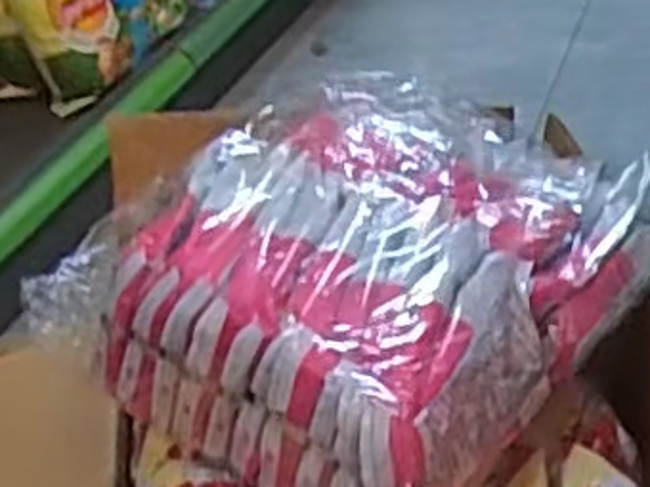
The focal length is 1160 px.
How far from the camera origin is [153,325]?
65.8 centimetres

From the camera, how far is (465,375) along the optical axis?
0.562 meters

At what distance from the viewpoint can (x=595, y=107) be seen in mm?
2508

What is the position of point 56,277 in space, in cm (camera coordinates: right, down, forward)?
(-16.9, 2.2, 74.3)

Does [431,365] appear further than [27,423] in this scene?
No

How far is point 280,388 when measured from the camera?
578 millimetres

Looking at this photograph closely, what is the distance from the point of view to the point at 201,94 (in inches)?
67.90

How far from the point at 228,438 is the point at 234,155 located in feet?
0.604

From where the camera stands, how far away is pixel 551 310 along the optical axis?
0.619 meters

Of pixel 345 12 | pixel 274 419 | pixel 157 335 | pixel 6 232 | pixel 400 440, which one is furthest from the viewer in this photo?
pixel 345 12

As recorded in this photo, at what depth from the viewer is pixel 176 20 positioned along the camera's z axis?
1.720m

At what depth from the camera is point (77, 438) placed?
811 millimetres

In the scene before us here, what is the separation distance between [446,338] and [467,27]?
5.994 ft

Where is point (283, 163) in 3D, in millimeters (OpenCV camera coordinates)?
(-25, -48, 707)

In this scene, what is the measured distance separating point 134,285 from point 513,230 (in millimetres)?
219

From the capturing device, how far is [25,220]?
4.229ft

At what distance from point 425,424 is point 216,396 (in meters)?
0.142

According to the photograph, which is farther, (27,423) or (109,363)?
(27,423)

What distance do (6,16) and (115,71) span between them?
0.490 feet

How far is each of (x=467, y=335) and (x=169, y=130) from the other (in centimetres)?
39.5

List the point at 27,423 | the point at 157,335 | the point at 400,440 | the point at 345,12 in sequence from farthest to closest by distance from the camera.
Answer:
1. the point at 345,12
2. the point at 27,423
3. the point at 157,335
4. the point at 400,440

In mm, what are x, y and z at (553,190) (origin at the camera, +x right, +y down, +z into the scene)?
(136, -32, 685)

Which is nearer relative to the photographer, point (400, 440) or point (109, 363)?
point (400, 440)
